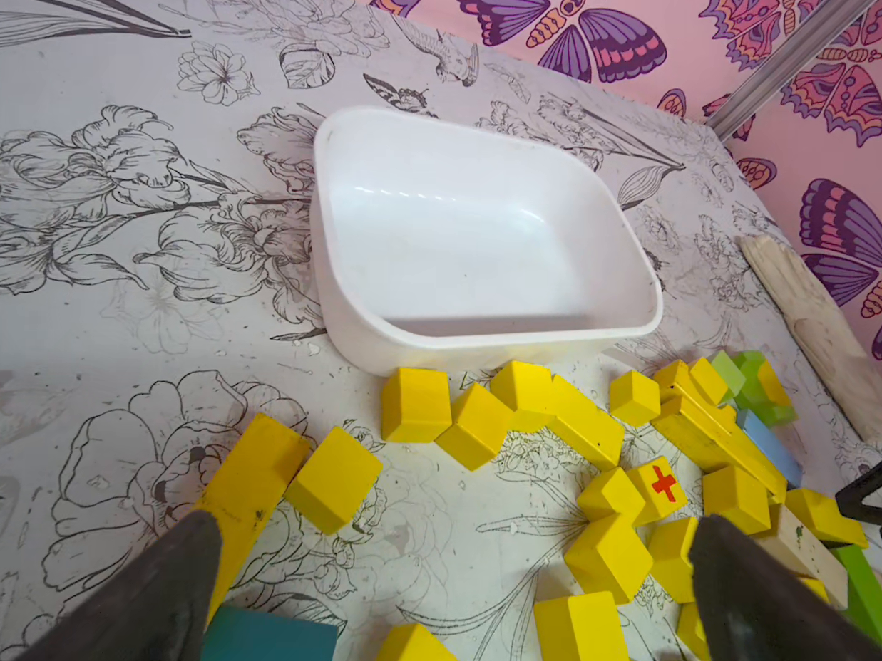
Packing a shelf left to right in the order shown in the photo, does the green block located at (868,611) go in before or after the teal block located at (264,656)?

after

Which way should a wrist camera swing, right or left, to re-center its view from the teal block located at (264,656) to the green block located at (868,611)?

right

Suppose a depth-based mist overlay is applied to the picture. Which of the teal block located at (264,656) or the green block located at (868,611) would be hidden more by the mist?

the green block

